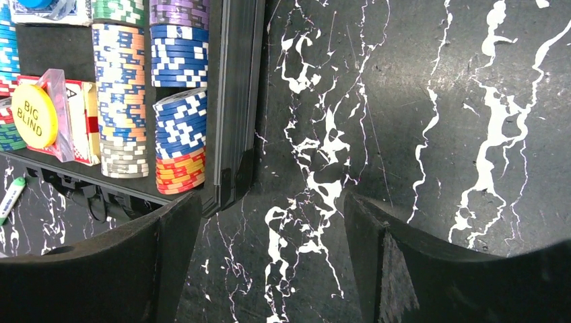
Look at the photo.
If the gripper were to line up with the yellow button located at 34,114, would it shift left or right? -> left
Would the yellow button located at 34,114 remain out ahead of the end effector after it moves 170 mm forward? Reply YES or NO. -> NO
